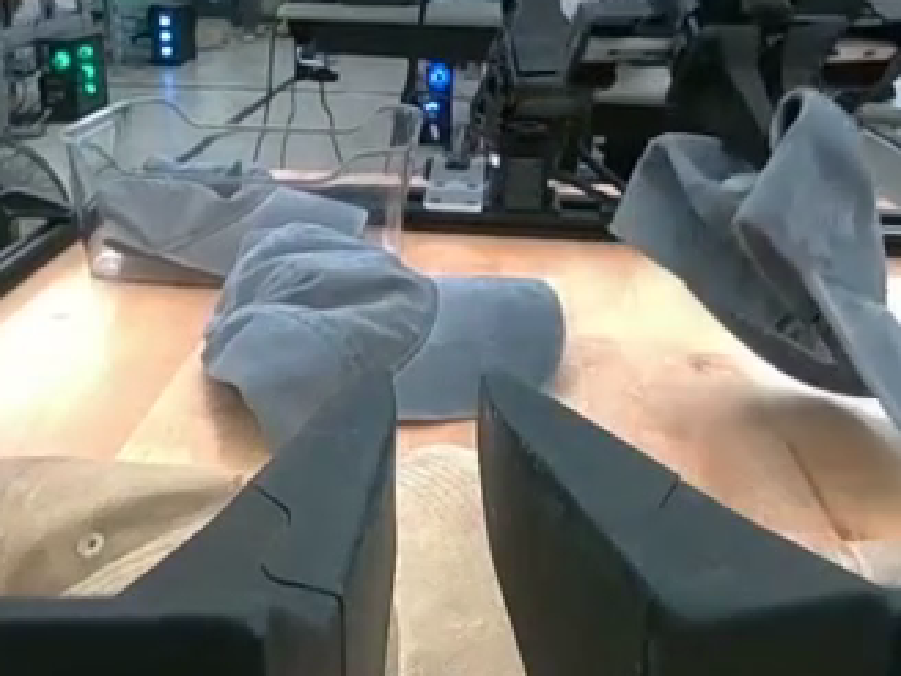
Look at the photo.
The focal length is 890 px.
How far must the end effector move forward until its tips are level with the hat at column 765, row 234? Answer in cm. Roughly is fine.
Approx. 26 centimetres.
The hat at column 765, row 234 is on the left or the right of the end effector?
Right.
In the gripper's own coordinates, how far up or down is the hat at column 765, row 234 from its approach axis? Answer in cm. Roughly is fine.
7 centimetres down.
